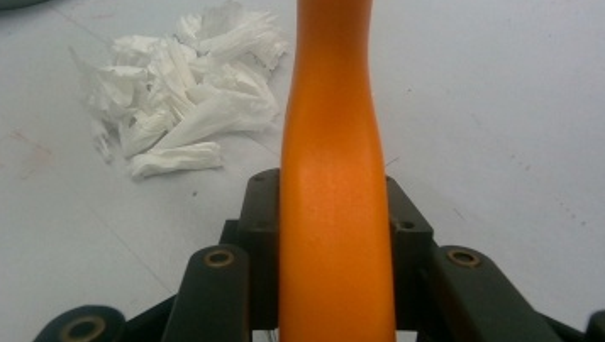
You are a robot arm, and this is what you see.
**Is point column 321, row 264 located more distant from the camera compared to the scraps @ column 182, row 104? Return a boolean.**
False

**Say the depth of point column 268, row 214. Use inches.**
I'd estimate 3.3 inches.

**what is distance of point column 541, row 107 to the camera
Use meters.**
Looks like 0.213 meters.

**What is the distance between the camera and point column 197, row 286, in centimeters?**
Roughly 6.3 centimeters.

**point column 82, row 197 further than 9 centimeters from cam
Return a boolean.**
True

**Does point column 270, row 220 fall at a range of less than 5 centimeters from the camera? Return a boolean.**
False

